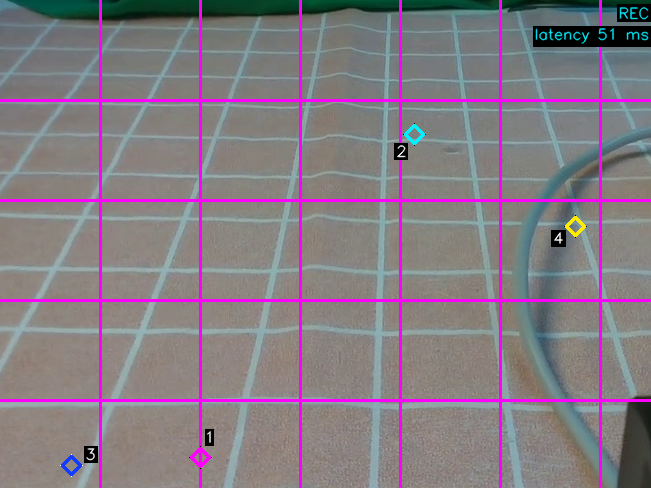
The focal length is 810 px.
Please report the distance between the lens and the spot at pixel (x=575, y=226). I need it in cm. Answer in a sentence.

The distance between the lens and the spot at pixel (x=575, y=226) is 37.8 cm.

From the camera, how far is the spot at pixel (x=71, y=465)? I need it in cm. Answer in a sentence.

Seen from the camera, the spot at pixel (x=71, y=465) lies at a depth of 28.6 cm.

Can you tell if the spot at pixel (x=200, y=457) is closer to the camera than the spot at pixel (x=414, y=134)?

yep

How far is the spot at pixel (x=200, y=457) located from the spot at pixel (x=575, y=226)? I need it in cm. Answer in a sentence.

The spot at pixel (x=200, y=457) and the spot at pixel (x=575, y=226) are 20.4 cm apart.

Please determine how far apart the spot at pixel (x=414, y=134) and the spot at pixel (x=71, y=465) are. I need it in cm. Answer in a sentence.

Taking depth into account, the spot at pixel (x=414, y=134) and the spot at pixel (x=71, y=465) are 25.8 cm apart.

